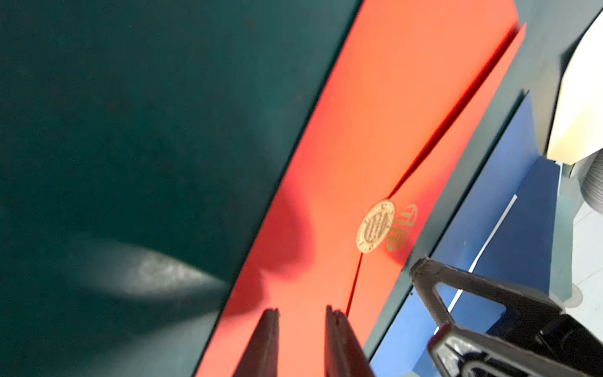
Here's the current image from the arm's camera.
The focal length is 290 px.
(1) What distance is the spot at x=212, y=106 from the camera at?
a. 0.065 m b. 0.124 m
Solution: a. 0.065 m
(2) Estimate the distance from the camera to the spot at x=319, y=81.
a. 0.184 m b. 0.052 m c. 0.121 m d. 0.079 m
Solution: d. 0.079 m
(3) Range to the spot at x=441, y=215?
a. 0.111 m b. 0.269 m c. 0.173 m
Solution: c. 0.173 m
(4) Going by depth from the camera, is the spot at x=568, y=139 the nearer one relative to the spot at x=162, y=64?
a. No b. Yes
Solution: a. No
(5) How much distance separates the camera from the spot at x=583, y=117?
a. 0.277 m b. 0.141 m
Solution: a. 0.277 m
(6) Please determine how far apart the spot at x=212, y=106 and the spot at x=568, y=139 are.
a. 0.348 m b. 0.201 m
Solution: a. 0.348 m
